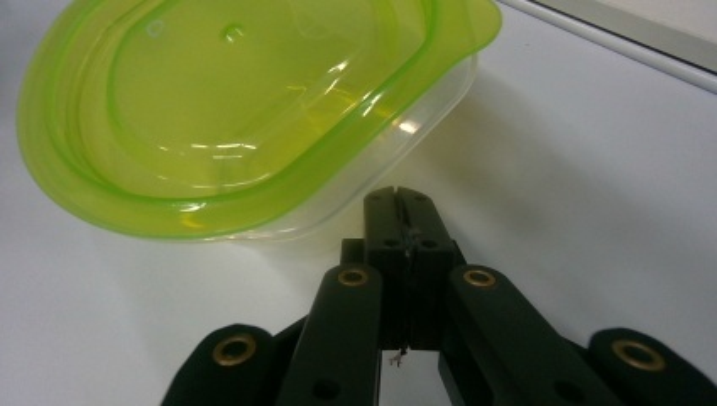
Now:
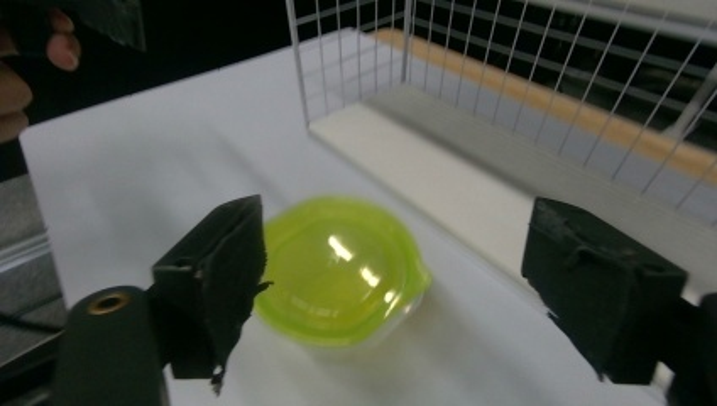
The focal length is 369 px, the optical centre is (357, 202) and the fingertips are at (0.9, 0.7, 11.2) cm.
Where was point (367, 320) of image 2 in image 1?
[313, 152]
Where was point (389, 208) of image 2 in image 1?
out of view
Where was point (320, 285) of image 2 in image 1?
[218, 92]
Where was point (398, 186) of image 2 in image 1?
out of view
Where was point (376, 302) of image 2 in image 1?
[335, 109]
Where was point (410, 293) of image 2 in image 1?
[421, 78]
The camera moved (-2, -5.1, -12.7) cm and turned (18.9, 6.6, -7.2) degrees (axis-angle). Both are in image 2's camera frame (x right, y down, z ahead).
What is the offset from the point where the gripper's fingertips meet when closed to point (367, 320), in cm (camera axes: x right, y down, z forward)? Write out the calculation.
Match in image 1: (313, 152)
Lens distortion: small
Without the rotation = (313, 152) rotated by (-18.9, -6.6, 7.2) degrees = (267, 267)
Shift in x = 267 − 367 = -100 px
Pixels from centre = 267 − 357 = -90 px
Depth = (focal length × move right − pixels from centre × move ahead) / shift = (369 × (-2) − (-90) × (-12.7)) / (-100) = (-738 − 1143) / (-100) = -1881 / (-100) = 18.8 cm
Right of the camera = (x − centre x) × depth / focal length = (367 − 357) × 18.8 / 369 = 0.5 cm
Down from the camera = (y − centre y) × depth / focal length = (320 − 202) × 18.8 / 369 = 6.0 cm
From the fingertips = (right, down, depth) − fingertips = (0.5, 6.0, 18.8) − (0.9, 0.7, 11.2) = (-0.4, 5.3, 7.6) cm
Between the fingers? no
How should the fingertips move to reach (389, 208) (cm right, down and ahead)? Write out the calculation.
Match in image 1: out of view, so can't triangulate
Depth ≈ 33.6 cm
Right of the camera = (x − centre x) × depth / focal length = (389 − 357) × 33.6 / 369 = 2.9 cm
Down from the camera = (y − centre y) × depth / focal length = (208 − 202) × 33.6 / 369 = 0.5 cm
From the fingertips = (right, down, depth) − fingertips = (2.9, 0.5, 33.6) − (0.9, 0.7, 11.2) = (2.0, -0.2, 22.4) cm
Between the fingers? no
